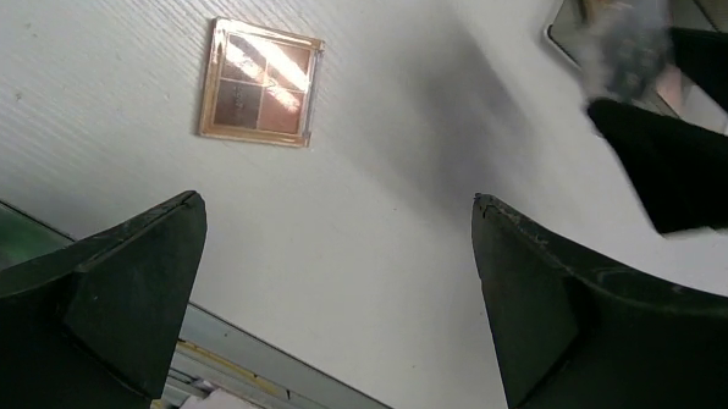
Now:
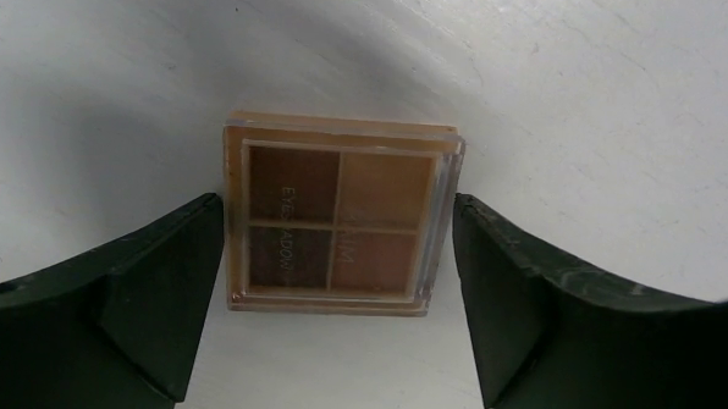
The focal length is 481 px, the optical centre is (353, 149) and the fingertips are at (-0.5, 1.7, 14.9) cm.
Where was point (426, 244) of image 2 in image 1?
[308, 102]
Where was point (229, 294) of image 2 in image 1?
[199, 125]
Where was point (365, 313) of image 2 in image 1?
[274, 144]
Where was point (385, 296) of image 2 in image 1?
[286, 134]
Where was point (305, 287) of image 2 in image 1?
[244, 126]
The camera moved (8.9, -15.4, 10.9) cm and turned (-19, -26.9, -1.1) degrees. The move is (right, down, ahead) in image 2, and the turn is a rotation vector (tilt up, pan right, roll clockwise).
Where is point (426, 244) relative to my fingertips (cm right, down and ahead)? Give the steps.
Match in image 1: (308, 102)
Lens distortion: small
With the camera's turn undone = (308, 102) rotated by (19, 26.9, 1.1) degrees = (556, -83)
Parallax in y = -83 − 244 = -327 px
Pixels from centre = -83 − 149 = -232 px
Depth = (focal length × move down − pixels from centre × move ahead) ÷ parallax = (481 × (-15.4) − (-232) × 10.9) ÷ (-327) = (-7407.4 − (-2528.8)) ÷ (-327) = -4878.6 ÷ (-327) = 14.9 cm
Right of the camera = (x − centre x) × depth ÷ focal length = (426 − 353) × 14.9 ÷ 481 = 2.3 cm
Down from the camera = (y − centre y) × depth ÷ focal length = (244 − 149) × 14.9 ÷ 481 = 2.9 cm
Offset = (right, down, depth) − fingertips = (2.3, 2.9, 14.9) − (-0.5, 1.7, 14.9) = (2.8, 1.2, 0.0) cm
Would closing now pinch that exact spot? maybe
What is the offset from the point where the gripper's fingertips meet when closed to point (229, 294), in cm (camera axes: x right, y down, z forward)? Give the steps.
Match in image 1: (199, 125)
Lens distortion: small
With the camera's turn undone = (199, 125) rotated by (19, 26.9, 1.1) degrees = (432, -44)
Parallax in y = -44 − 294 = -338 px
Pixels from centre = -44 − 149 = -193 px
Depth = (focal length × move down − pixels from centre × move ahead) ÷ parallax = (481 × (-15.4) − (-193) × 10.9) ÷ (-338) = (-7407.4 − (-2103.7)) ÷ (-338) = -5303.7 ÷ (-338) = 15.7 cm
Right of the camera = (x − centre x) × depth ÷ focal length = (229 − 353) × 15.7 ÷ 481 = -4.0 cm
Down from the camera = (y − centre y) × depth ÷ focal length = (294 − 149) × 15.7 ÷ 481 = 4.7 cm
Offset = (right, down, depth) − fingertips = (-4.0, 4.7, 15.7) − (-0.5, 1.7, 14.9) = (-3.5, 3.0, 0.8) cm
Would closing now pinch that exact spot? no
